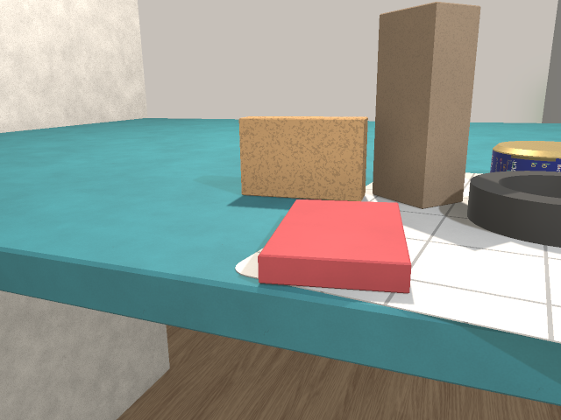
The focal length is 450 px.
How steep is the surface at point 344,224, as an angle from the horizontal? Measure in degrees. 0
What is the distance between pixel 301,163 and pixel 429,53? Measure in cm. 12.1
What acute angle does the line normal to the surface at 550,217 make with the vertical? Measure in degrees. 90
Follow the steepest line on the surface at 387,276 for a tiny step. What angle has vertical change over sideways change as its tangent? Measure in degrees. 90
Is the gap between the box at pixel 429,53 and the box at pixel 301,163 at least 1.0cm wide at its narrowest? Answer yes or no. No.
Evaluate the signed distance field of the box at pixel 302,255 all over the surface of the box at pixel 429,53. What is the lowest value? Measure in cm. 4.4
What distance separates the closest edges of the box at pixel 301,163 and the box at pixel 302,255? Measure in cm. 5.5
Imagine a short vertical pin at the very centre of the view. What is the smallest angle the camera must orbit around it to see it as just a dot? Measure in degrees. 75
